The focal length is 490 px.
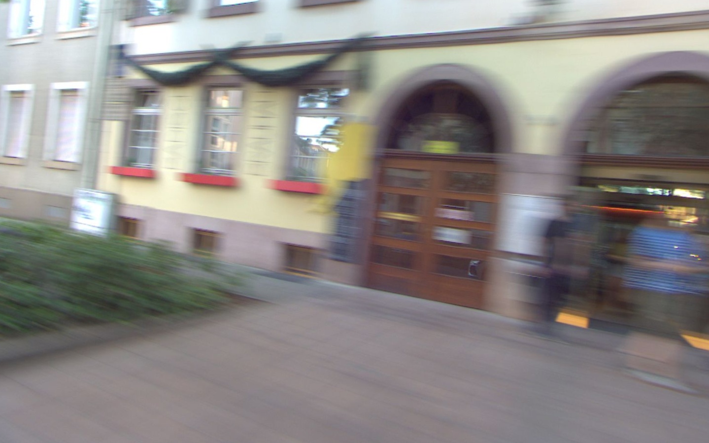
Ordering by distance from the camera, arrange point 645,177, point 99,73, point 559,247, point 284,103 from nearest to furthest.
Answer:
point 559,247
point 645,177
point 284,103
point 99,73

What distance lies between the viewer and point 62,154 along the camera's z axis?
1308cm

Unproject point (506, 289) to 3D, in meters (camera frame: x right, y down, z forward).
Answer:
(2.34, 1.02, 7.63)

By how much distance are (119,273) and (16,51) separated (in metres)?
12.7

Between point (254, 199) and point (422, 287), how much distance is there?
3.85 m

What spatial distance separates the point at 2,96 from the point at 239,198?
9.79 meters

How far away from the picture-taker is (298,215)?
9.40 meters

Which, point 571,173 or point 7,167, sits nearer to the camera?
point 571,173

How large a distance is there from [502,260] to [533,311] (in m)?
1.28

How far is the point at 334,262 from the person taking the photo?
8974 millimetres

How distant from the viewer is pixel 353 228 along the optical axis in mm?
8770

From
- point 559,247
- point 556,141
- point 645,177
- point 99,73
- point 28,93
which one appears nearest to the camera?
point 559,247

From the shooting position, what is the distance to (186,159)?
35.5 feet

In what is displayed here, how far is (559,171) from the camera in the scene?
7.39 meters

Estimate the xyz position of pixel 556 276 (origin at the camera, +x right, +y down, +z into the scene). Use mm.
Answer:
(2567, 672, 6328)

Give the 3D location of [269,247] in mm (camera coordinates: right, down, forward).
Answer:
(-1691, 489, 9613)

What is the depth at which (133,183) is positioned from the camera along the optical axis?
11525mm

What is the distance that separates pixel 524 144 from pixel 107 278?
6088 millimetres

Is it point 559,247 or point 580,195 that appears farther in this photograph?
point 580,195

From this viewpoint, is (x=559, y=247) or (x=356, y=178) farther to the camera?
(x=356, y=178)

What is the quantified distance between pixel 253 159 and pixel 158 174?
9.12 feet

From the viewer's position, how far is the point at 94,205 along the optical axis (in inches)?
455

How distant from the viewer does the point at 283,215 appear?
9.55m
